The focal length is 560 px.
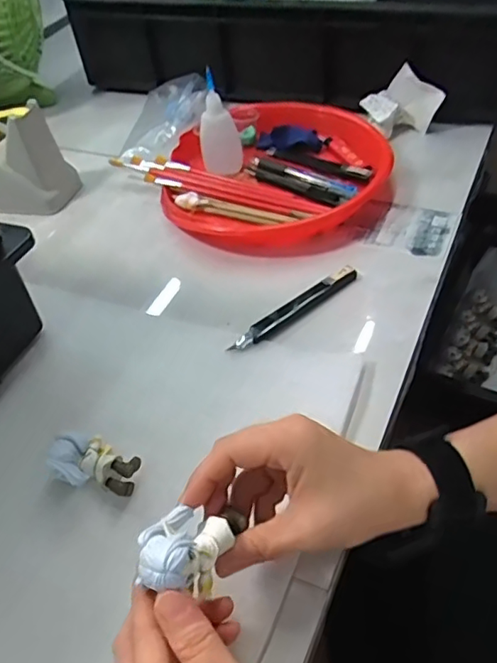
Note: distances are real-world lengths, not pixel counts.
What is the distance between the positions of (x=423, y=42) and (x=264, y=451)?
0.649 meters

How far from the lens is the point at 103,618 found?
12.79 inches

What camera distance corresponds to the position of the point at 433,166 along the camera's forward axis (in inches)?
25.27

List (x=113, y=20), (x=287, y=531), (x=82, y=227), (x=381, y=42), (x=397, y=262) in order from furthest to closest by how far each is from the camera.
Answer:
(x=113, y=20), (x=381, y=42), (x=82, y=227), (x=397, y=262), (x=287, y=531)

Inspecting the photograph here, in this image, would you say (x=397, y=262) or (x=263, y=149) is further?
(x=263, y=149)

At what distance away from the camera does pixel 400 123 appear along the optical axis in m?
0.674

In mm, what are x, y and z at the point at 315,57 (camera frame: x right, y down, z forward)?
(81, -327, 694)

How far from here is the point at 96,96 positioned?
83.6 cm

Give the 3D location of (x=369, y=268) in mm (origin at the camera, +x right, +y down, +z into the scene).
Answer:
(110, -56, 512)

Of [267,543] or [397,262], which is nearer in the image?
[267,543]

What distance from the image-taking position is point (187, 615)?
0.811ft

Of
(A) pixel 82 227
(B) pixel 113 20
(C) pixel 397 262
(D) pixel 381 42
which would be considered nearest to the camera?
(C) pixel 397 262

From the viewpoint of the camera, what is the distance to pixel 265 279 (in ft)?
1.690

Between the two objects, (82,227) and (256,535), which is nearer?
(256,535)

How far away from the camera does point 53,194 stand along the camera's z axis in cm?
61.5

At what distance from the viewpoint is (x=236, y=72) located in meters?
0.757

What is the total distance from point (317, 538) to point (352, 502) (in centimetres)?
2.6

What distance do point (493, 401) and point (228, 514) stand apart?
1.381 ft

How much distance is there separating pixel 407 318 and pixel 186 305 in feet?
0.620

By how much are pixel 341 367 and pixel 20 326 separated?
0.864 feet

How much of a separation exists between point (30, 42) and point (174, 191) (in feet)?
1.035

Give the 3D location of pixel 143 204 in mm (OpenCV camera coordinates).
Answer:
(-115, -138, 629)

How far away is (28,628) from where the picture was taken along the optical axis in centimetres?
32.9
